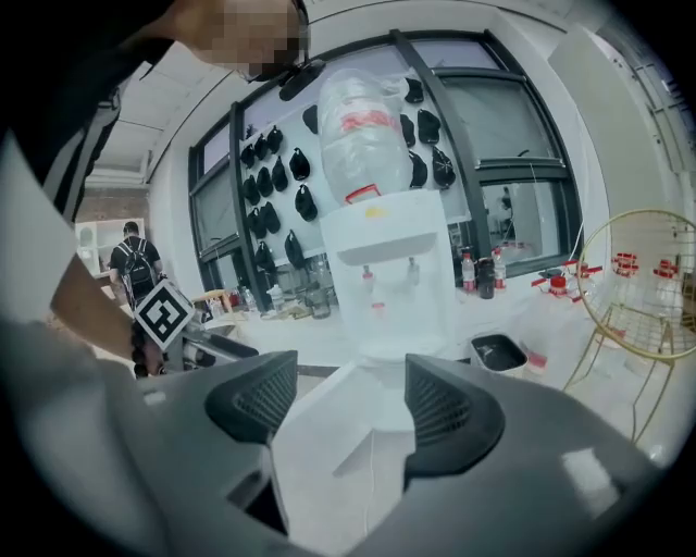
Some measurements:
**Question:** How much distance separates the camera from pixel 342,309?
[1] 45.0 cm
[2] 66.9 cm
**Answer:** 1

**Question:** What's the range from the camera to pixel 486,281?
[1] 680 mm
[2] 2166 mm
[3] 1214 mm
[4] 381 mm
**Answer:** 1

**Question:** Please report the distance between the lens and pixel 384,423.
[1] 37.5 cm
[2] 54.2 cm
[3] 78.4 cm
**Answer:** 2

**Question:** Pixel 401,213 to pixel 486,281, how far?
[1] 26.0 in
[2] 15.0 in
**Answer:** 1

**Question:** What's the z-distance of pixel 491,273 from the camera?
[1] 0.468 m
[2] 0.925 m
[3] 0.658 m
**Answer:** 3

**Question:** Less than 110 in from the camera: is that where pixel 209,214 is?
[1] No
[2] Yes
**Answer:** 2

